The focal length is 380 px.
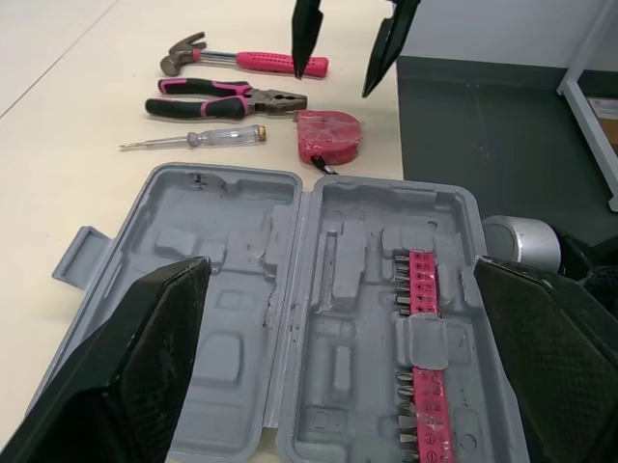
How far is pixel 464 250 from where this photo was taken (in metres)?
0.26

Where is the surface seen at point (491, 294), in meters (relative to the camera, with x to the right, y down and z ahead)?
(0.044, 0.015, 0.092)

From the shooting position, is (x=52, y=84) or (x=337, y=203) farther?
(x=52, y=84)

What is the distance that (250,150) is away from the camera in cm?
34.1

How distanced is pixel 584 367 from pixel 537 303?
15mm

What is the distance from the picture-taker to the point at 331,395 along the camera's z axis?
0.673ft

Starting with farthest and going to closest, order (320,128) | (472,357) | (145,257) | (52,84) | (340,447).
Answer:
(52,84) → (320,128) → (145,257) → (472,357) → (340,447)

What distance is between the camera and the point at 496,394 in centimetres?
20.1

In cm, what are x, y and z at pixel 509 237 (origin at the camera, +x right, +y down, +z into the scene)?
(18.0, 0.5, 33.9)

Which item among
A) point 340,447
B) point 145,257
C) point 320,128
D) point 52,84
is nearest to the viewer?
point 340,447

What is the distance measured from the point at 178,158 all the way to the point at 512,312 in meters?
0.31

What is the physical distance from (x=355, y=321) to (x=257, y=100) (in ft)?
0.79

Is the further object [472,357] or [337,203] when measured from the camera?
[337,203]

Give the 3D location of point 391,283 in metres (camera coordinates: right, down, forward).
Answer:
(0.054, 0.033, 0.248)

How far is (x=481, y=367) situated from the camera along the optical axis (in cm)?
21.5

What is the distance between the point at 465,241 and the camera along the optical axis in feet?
0.86

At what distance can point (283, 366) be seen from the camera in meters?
0.21

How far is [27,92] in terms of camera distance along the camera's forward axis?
402 mm

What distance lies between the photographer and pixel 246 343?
223 mm

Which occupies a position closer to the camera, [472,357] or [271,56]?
[472,357]

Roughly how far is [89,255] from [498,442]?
26.1 centimetres

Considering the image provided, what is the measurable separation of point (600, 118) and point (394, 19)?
1637 millimetres

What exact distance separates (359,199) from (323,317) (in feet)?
0.34
